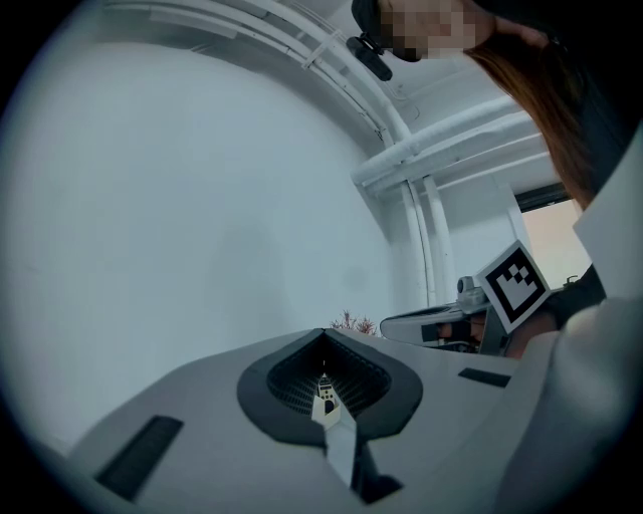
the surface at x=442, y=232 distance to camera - 850 mm
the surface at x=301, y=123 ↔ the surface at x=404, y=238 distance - 1268 mm
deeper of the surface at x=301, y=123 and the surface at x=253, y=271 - The surface at x=301, y=123
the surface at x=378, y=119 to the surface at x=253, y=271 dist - 1756 mm
